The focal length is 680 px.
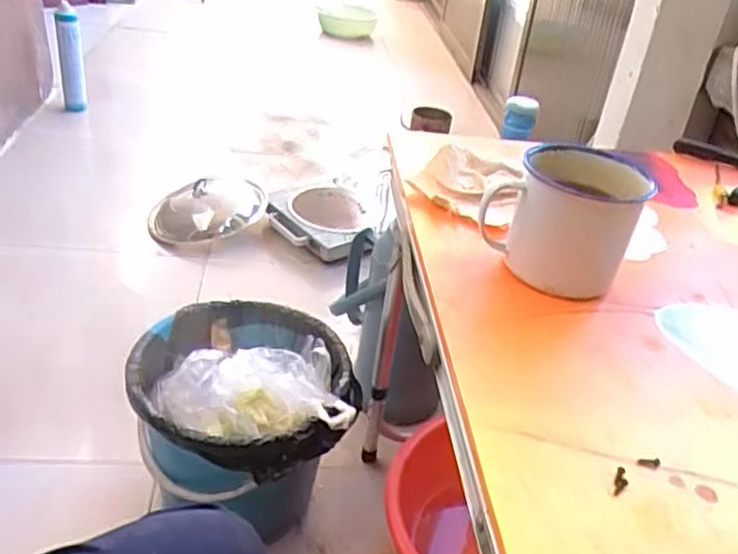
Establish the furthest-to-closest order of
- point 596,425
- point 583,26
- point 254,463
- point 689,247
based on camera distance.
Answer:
point 583,26
point 254,463
point 689,247
point 596,425

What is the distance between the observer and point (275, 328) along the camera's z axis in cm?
98.7

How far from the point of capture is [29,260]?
60.51 inches

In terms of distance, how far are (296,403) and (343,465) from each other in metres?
0.275

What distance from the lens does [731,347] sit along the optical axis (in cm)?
53.0

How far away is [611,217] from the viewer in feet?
1.668

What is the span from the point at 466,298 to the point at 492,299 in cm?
2.1

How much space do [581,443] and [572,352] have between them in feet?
0.327

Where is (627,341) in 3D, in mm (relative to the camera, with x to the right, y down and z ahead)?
(198, 49, 521)

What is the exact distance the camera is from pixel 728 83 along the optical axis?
3.108 feet

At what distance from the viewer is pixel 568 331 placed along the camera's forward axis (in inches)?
20.96

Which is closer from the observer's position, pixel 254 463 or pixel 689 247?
pixel 689 247

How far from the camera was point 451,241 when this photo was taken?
62.4cm

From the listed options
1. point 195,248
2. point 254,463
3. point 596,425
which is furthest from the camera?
point 195,248

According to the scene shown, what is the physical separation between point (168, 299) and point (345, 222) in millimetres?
437

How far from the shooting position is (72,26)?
221.0 centimetres

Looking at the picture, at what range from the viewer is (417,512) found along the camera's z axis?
98.2 cm

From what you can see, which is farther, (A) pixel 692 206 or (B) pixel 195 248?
(B) pixel 195 248

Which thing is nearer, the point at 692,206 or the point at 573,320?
the point at 573,320

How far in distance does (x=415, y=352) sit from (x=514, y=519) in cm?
63.7

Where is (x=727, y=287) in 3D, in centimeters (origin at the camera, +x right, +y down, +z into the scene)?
(31.7, 1.0, 60.1)

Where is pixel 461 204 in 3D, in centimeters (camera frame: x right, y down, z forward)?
(9.0, -7.1, 66.2)

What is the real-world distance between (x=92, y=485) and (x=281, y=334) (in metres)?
0.369
